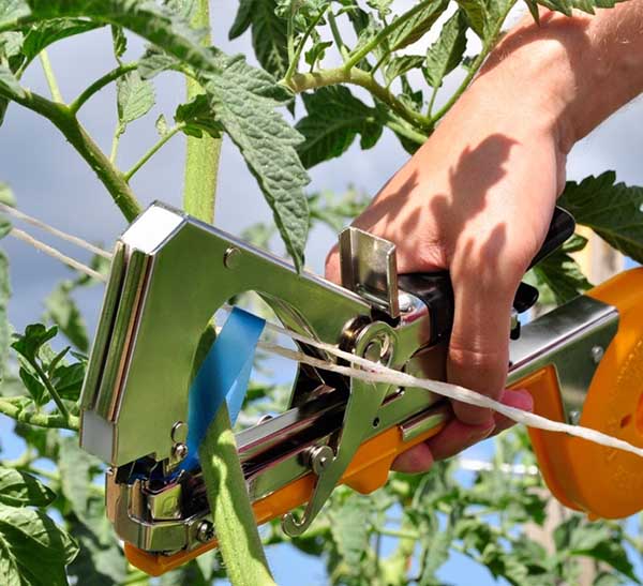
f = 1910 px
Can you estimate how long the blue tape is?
about 7.2 cm
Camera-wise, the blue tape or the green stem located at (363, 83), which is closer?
the blue tape
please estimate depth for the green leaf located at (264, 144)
about 70.1 cm
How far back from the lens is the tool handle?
about 92.3 cm
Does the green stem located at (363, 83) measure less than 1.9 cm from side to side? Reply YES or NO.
YES
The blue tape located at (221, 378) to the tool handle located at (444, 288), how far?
about 16.1 cm
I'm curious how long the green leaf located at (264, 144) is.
about 7.9 cm
